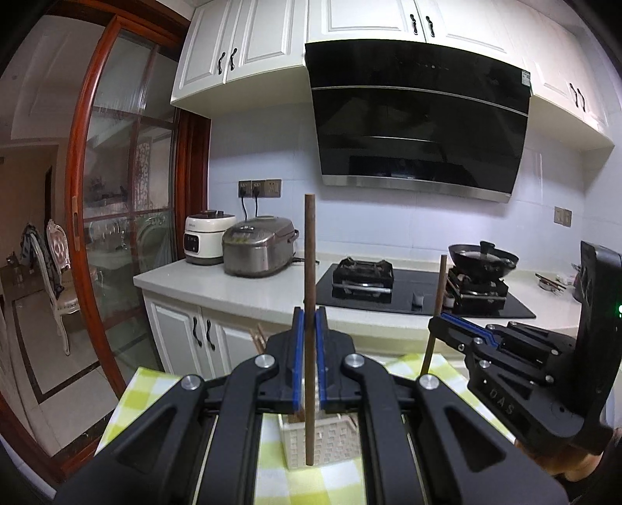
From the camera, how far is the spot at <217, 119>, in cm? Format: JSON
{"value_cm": 122.3}
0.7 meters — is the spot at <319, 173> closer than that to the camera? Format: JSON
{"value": false}
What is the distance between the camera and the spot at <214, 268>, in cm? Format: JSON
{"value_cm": 104.0}
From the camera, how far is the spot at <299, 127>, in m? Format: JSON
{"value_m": 1.111}
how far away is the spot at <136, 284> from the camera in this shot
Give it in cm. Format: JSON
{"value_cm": 85.9}
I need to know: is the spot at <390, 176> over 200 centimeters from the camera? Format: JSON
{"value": false}
